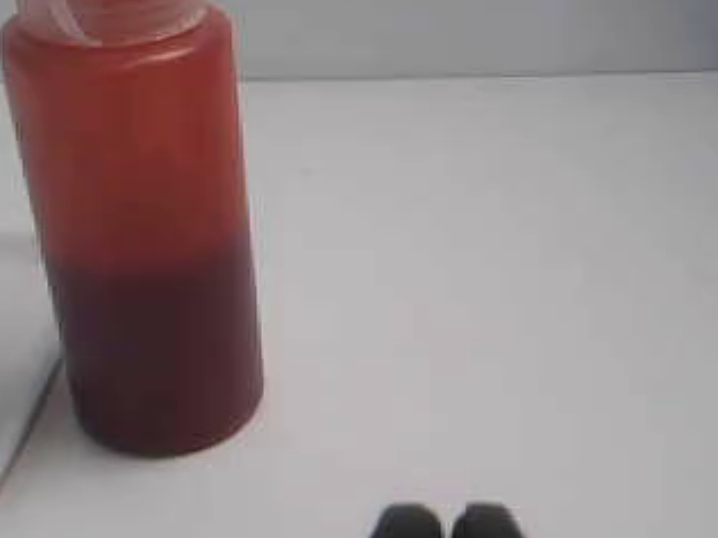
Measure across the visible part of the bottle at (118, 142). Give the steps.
Actual size: about 6.8 cm
Edges: (18, 151), (242, 132)
Apparent size = sqrt((242 - 18)^2 + (151 - 132)^2) = 225 px
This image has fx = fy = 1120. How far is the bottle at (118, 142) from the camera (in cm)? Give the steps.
Distance from the camera = focal length * actual size / apparent size = 1120 * 6.8 / 225 = 33.8 cm
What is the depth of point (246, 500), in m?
0.377
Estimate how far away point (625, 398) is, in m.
0.428
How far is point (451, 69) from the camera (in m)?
0.701
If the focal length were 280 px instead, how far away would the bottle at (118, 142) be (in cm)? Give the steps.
Distance from the camera = focal length * actual size / apparent size = 280 * 6.8 / 225 = 8.5 cm
